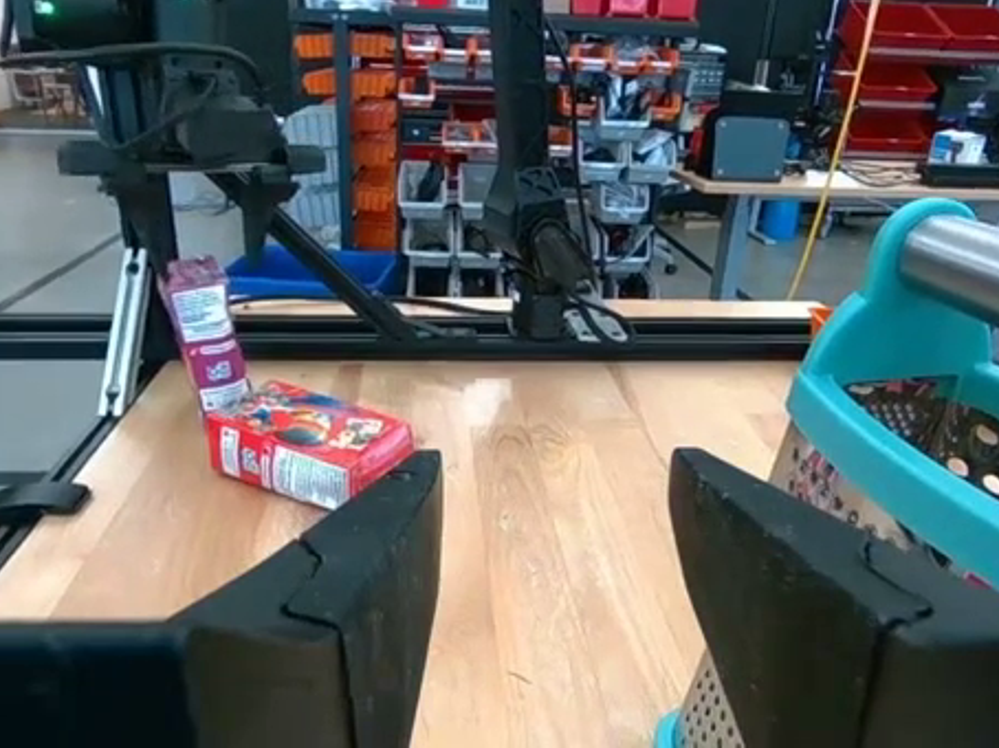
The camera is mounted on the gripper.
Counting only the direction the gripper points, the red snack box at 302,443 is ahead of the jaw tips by 323 mm.
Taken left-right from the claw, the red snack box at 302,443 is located 131 mm to the left.
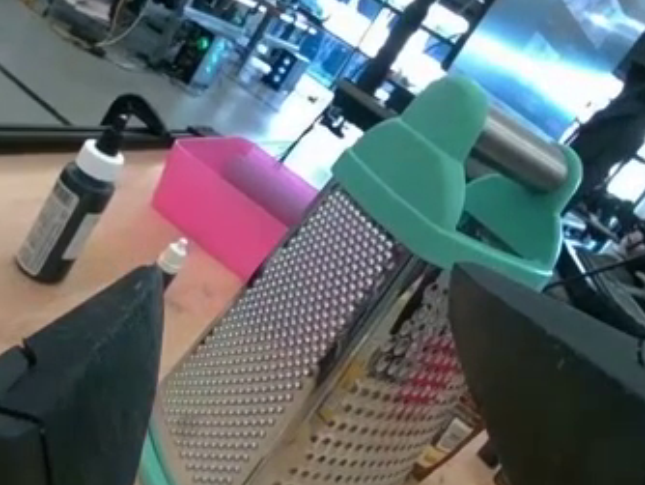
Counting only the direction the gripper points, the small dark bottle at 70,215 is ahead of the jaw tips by 258 mm.
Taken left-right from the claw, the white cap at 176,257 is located 61 mm to the left.
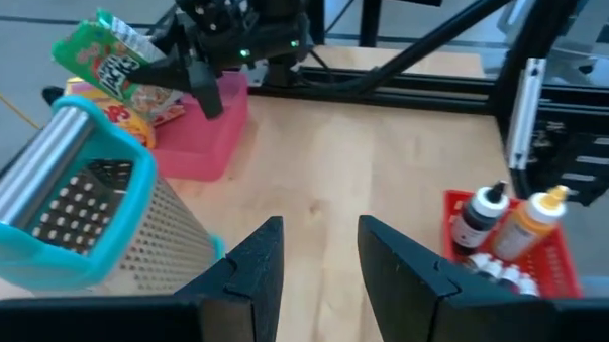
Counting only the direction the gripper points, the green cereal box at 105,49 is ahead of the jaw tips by 263 mm.
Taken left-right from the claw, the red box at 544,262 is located 257 mm to the right.
